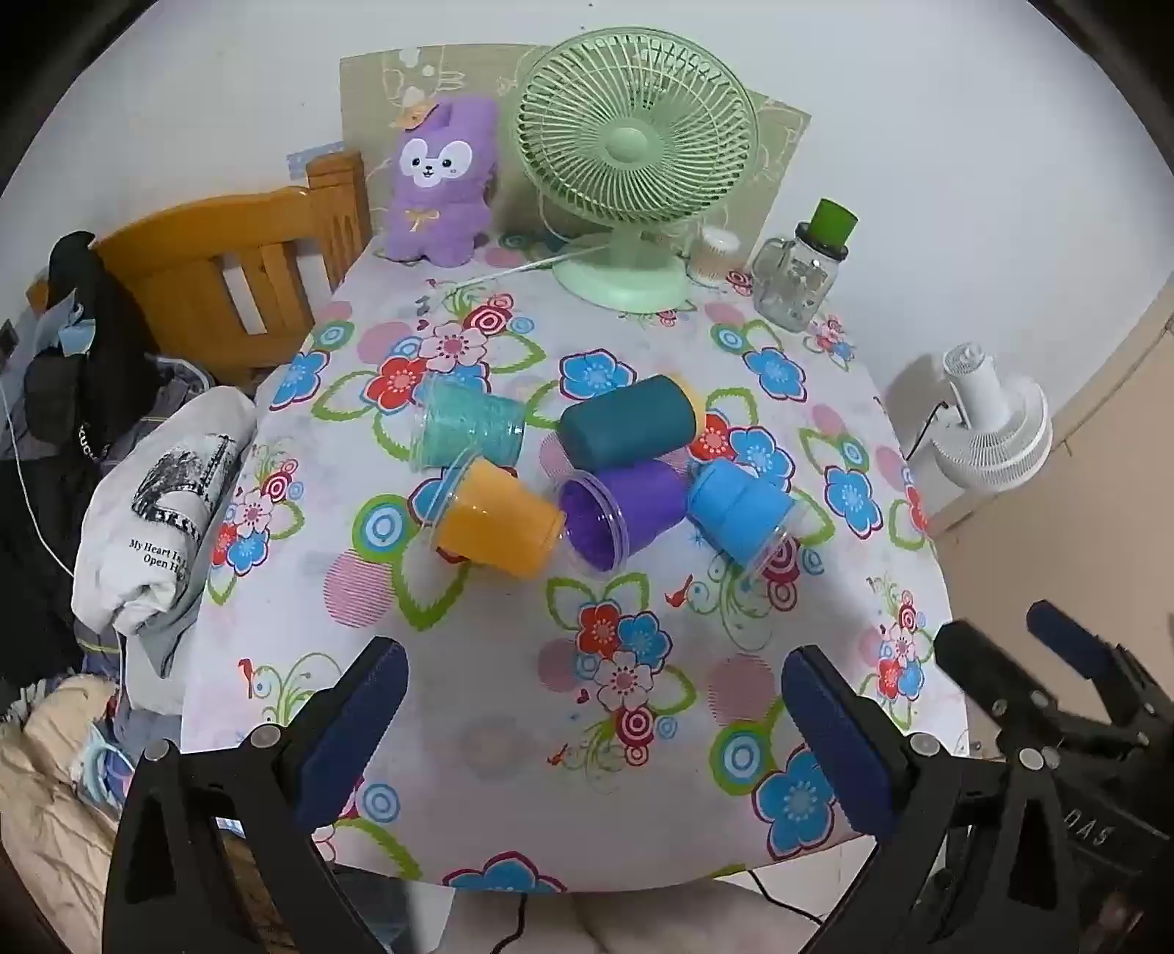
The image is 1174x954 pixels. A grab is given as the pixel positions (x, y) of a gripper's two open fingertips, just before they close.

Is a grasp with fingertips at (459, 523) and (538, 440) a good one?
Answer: No

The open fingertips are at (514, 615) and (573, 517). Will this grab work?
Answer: No

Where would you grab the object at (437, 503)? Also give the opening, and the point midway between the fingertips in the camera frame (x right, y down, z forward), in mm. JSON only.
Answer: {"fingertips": [[468, 566], [520, 474]], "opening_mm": 76, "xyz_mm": [-64, 4, 295]}

